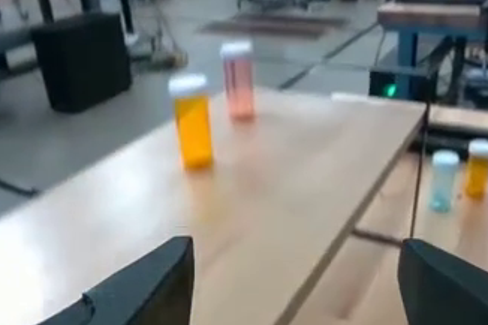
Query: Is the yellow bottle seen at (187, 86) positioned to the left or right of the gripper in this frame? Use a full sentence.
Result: Compared with the jaws, the yellow bottle seen at (187, 86) is off to the left.
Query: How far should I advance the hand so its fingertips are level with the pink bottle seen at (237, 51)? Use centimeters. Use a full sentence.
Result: Along the gripper's pointing direction, the pink bottle seen at (237, 51) lies ahead of the fingertips by 31.3 centimeters.
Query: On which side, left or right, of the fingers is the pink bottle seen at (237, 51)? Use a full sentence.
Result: Aligning the TCP with the pink bottle seen at (237, 51) requires a shift to the left.
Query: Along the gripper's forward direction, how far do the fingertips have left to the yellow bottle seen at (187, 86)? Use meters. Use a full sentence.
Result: The approach depth from the fingertips to the yellow bottle seen at (187, 86) is about 0.225 meters.
